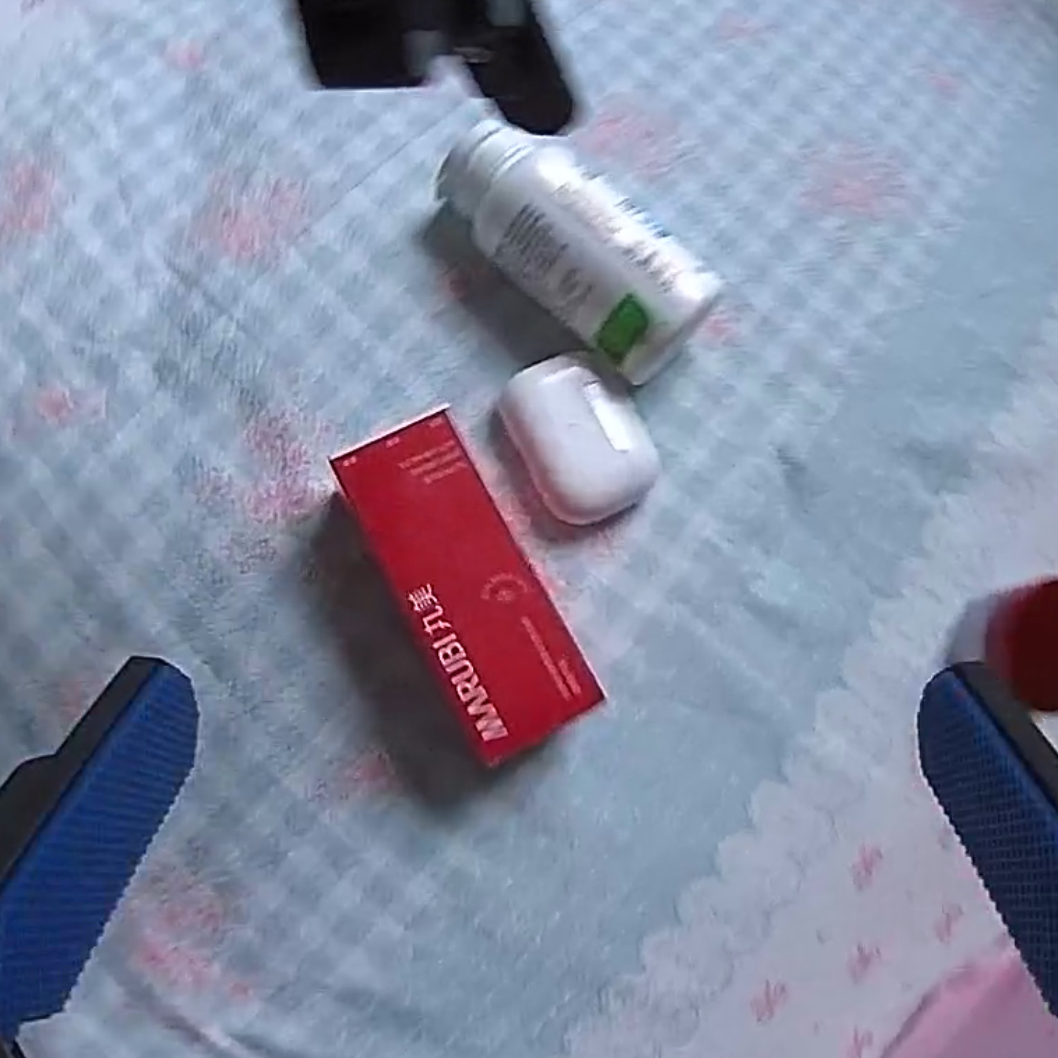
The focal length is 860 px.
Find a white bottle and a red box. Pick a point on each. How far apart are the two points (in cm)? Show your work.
White bottle: pixel (539, 212), depth ≈ 28.1 cm
Red box: pixel (493, 634), depth ≈ 22.5 cm
Gap across the image ≈ 12.7 cm
Depth gap = 28.1 − 22.5 = 5.6 cm
Distance = √(gap across the image² + depth gap²) = √(12.7² + 5.6²) = 13.9 cm
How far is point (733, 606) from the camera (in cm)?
27.9
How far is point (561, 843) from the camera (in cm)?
24.3
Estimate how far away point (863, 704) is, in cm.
27.4
